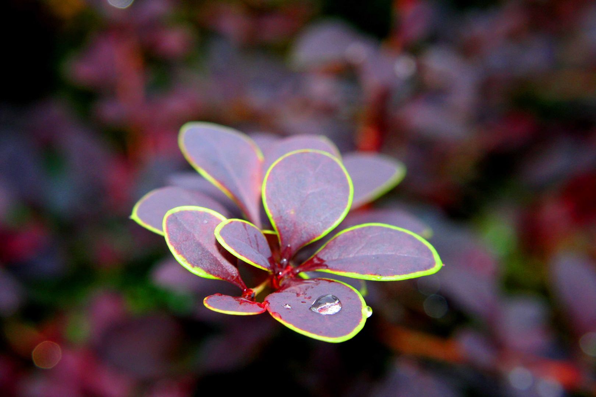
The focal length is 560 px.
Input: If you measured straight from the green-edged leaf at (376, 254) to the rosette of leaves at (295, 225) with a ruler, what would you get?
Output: 1.2cm
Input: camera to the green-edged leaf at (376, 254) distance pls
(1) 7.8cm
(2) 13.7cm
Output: 1
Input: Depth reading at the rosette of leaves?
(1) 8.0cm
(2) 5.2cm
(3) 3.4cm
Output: 1
